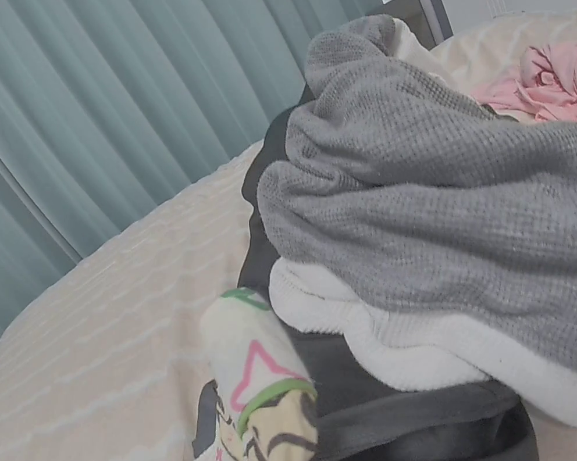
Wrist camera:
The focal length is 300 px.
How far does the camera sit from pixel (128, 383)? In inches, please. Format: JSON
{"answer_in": 9.2}
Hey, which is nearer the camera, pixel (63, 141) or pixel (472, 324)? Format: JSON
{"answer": "pixel (472, 324)"}
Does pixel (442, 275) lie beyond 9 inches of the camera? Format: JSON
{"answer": false}
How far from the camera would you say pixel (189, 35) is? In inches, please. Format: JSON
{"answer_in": 40.6}
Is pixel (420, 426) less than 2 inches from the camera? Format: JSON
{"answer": false}
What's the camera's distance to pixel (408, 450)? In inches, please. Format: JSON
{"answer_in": 3.6}
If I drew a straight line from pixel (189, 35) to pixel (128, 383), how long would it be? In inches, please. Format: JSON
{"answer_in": 47.5}
